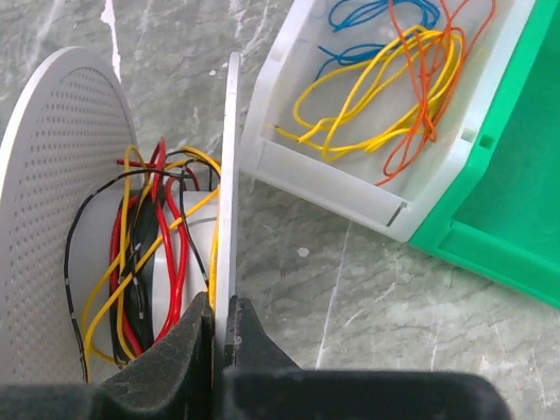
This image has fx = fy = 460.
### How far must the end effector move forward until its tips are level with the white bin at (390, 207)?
Roughly 0.121m.

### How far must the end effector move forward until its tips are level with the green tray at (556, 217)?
Roughly 0.140m.

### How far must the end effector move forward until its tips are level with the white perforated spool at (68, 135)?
Roughly 0.059m.

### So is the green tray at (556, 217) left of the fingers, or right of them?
Right.

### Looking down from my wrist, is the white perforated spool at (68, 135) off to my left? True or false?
true

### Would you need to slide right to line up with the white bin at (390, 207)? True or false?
true

